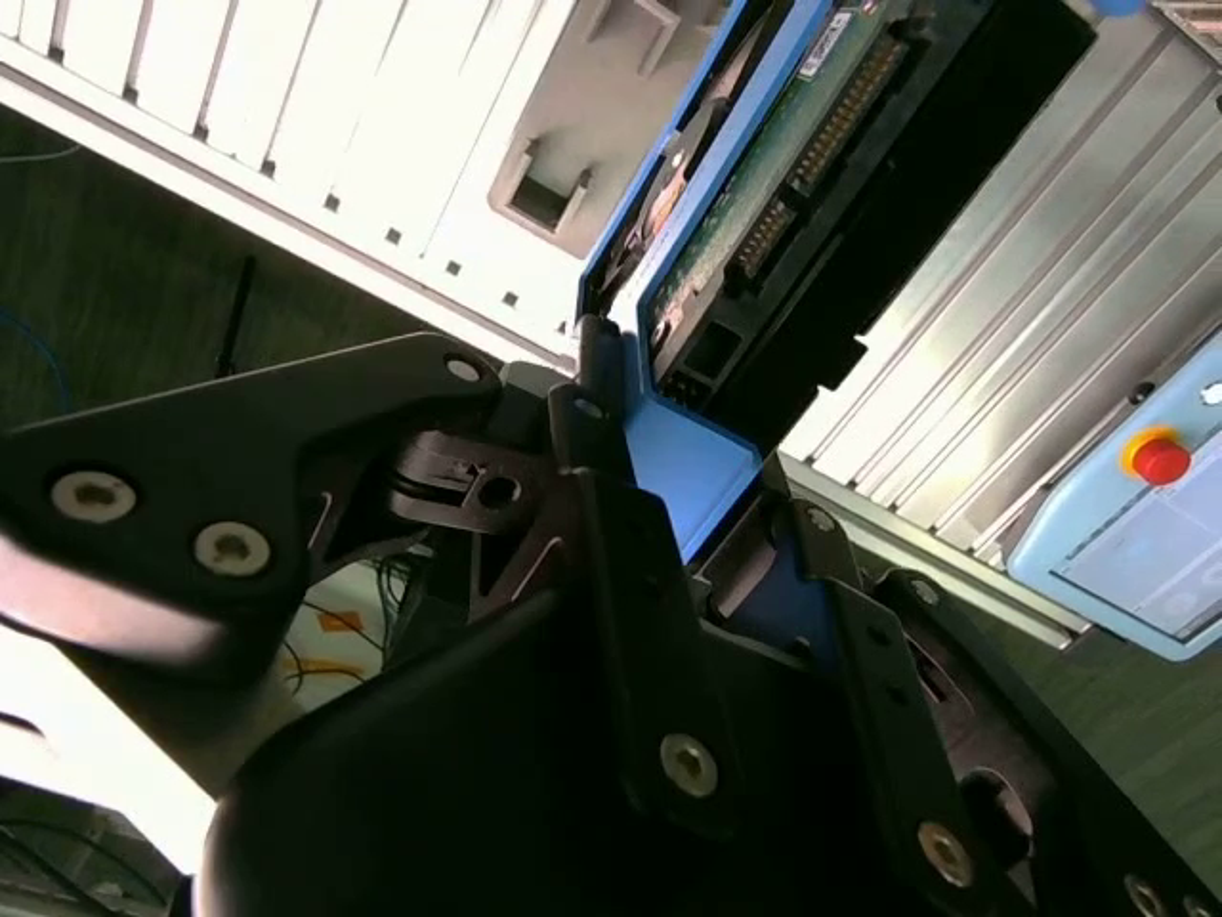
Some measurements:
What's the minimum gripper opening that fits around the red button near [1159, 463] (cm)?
approximately 3.0 cm
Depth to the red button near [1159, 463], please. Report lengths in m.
approximately 0.466 m
